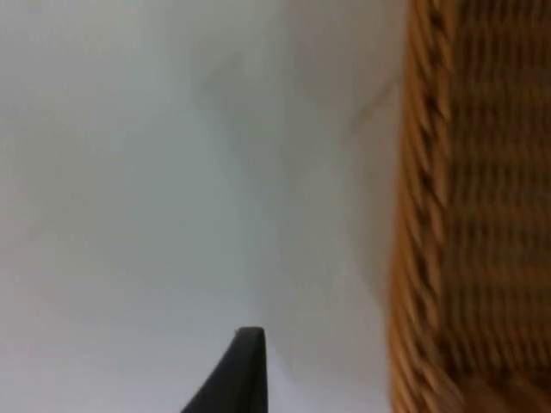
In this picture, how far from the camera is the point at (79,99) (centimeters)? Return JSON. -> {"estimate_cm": 22.2}
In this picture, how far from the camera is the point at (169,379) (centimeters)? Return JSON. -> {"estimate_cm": 22.6}
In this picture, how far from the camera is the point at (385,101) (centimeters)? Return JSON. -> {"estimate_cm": 23.2}
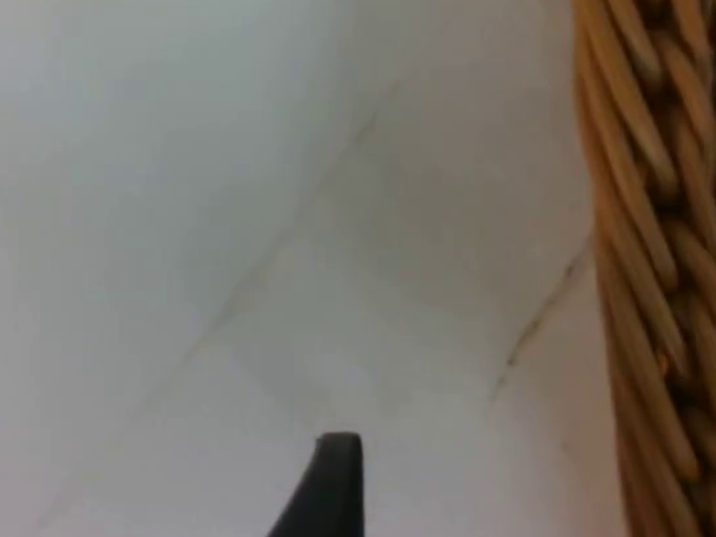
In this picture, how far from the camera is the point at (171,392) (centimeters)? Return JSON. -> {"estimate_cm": 17.1}
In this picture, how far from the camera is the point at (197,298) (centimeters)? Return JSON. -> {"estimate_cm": 17.3}
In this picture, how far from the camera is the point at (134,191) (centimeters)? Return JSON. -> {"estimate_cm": 17.4}
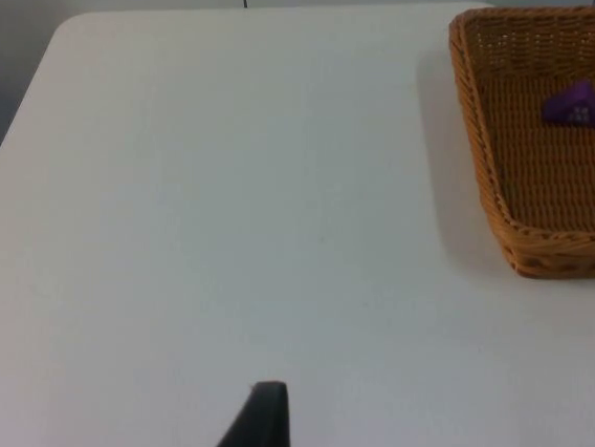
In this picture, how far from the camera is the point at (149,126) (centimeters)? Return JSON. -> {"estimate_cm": 63.4}
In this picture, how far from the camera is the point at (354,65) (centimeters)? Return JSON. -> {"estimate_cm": 69.0}
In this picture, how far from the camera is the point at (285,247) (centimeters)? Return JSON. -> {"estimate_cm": 52.2}
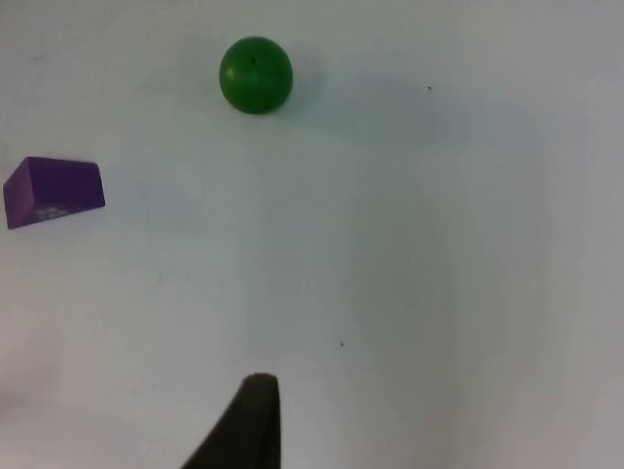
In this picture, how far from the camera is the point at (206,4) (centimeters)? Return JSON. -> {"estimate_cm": 41.6}
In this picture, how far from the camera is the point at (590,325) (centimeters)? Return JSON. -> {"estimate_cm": 35.3}
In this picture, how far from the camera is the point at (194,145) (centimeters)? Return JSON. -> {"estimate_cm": 38.9}
